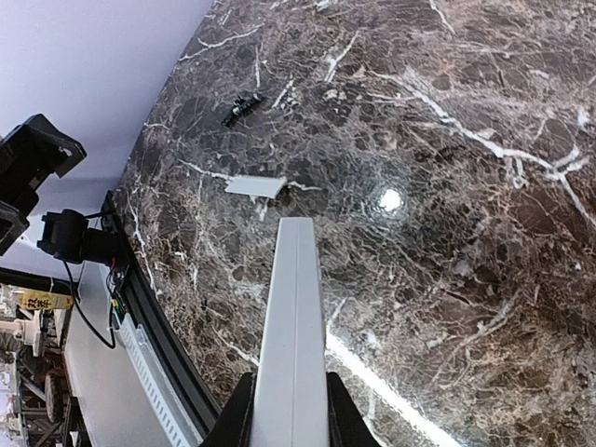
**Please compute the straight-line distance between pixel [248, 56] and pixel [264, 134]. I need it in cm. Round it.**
16

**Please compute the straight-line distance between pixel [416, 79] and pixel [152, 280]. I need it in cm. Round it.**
42

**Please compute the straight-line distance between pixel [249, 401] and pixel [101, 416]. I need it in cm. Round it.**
66

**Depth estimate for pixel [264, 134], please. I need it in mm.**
345

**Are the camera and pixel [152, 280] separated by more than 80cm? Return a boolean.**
false

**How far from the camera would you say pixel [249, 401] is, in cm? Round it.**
7

